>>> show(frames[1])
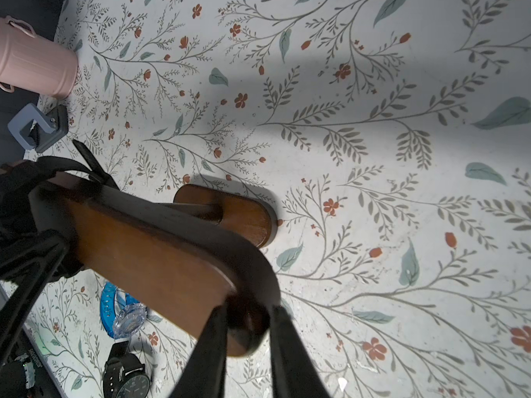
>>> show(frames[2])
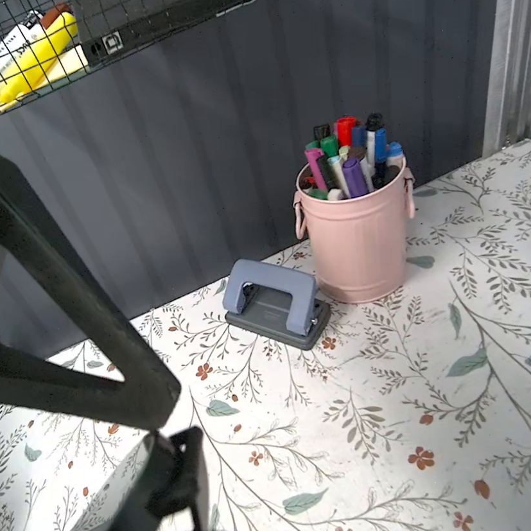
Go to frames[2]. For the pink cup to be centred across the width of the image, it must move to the left.
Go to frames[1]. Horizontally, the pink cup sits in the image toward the left.
